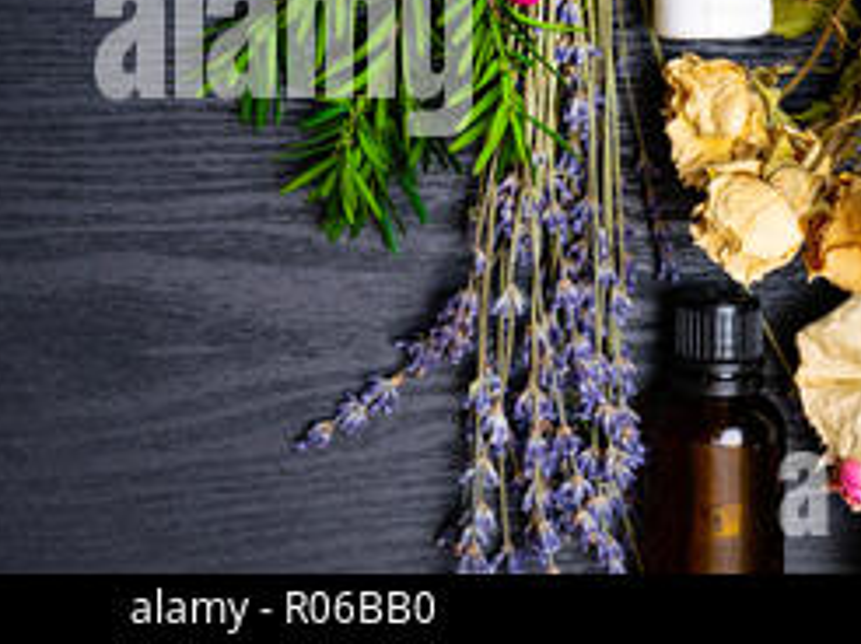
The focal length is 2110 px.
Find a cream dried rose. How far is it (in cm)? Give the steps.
Position in the image: (712, 117)
Endpoints: (698, 57), (701, 187)
Span in pixels = √((701 - 698)² + (187 - 57)²) = 130 px
True span ≈ 2.9 cm
Distance from the camera = focal length · true span / span in pixels = 2110 · 2.9 / 130 = 47.1 cm
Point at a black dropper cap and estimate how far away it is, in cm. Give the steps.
Position in the image: (719, 337)
Endpoints: (701, 288), (736, 390)
Span in pixels = √((736 - 701)² + (390 - 288)²) = 108 px
True span ≈ 2.4 cm
Distance from the camera = focal length · true span / span in pixels = 2110 · 2.4 / 108 = 46.9 cm
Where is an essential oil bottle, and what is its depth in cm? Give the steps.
Position in the image: (712, 446)
Endpoints: (712, 572), (715, 288)
Span in pixels = √((715 - 712)² + (572 - 288)²) = 284 px
True span ≈ 6.5 cm
Distance from the camera = focal length · true span / span in pixels = 2110 · 6.5 / 284 = 48.3 cm
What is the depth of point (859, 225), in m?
0.456
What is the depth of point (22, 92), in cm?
50.6
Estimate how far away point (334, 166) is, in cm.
49.5
